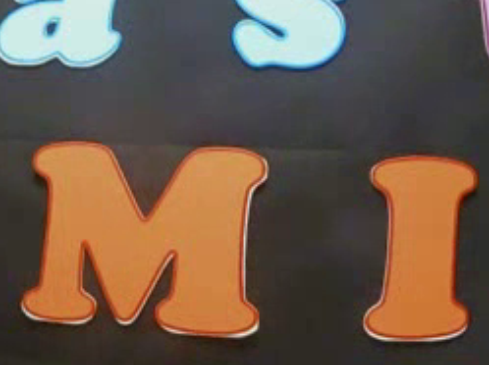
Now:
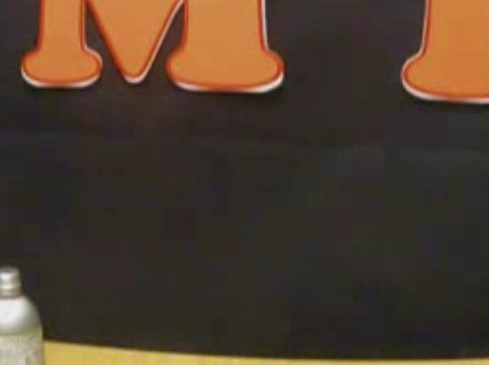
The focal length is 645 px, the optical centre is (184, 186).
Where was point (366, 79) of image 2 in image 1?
[331, 324]
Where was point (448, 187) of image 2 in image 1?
out of view
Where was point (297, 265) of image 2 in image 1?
out of view
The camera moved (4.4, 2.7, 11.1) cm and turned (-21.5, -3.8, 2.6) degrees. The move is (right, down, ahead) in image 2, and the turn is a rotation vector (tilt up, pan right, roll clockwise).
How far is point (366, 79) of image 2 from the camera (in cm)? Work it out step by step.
Same point in image 1: (331, 324)
Lens distortion: too large to triangulate
Depth by eye ≈ 78.6 cm
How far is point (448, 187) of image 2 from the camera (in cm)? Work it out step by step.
Same point in image 1: out of view, so can't triangulate
Depth by eye ≈ 78.6 cm
